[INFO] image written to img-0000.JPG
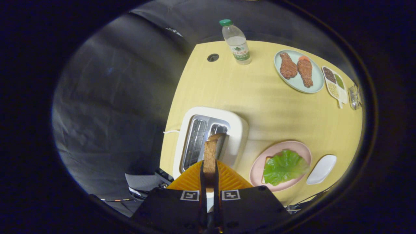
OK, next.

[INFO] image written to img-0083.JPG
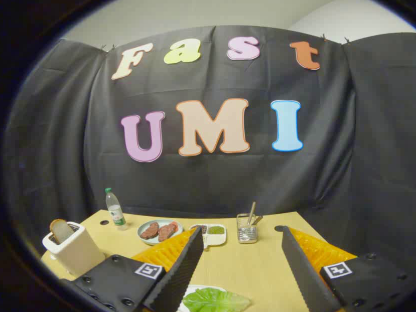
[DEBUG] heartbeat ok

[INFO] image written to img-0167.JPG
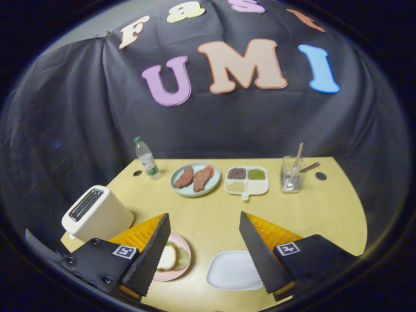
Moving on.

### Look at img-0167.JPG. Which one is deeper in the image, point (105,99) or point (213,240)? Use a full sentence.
Of the two, point (213,240) and point (105,99), the farther is point (105,99).

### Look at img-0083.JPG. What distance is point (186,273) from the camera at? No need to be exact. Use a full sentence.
From where the picture was taken, point (186,273) is about 3 inches away.

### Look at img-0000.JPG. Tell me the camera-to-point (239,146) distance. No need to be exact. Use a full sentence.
The z-distance from the camera to point (239,146) is 7 inches.

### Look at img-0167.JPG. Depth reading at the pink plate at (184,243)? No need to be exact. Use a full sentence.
The pink plate at (184,243) appears at a camera distance of 11 inches.

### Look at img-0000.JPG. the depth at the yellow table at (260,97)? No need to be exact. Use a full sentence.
The yellow table at (260,97) sits 12 inches from the camera.

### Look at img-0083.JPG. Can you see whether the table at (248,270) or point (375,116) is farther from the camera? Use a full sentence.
Of the table at (248,270) and point (375,116), the one with the larger depth is point (375,116).

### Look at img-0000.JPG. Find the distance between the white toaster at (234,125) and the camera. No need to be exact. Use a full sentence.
From the lens, the white toaster at (234,125) is about 7 inches away.

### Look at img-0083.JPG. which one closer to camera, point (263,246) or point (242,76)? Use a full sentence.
Looking at point (263,246) and point (242,76), the camera sits closer to point (263,246).

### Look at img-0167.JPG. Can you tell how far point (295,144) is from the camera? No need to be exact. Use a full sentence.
Point (295,144) lies at roughly 24 inches from the camera.

